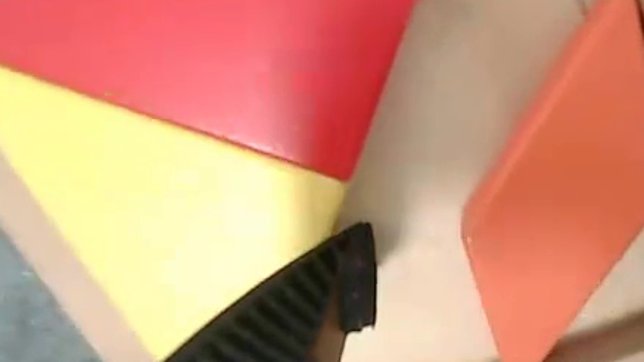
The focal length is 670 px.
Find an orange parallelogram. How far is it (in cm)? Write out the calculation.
Location: (575, 180)
Opposite edges: (507, 144), (639, 231)
Size in the image = sqrt((639 - 507)**2 + (231 - 144)**2) = 158 px
Physical size ~ 2.6 cm
Distance from the camera = focal length * physical size / size in the image = 670 * 2.6 / 158 = 11.0 cm
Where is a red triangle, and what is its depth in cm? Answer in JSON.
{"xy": [235, 11], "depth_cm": 10.9}
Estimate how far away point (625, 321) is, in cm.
12.8
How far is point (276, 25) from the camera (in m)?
0.11
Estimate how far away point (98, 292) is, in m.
0.13
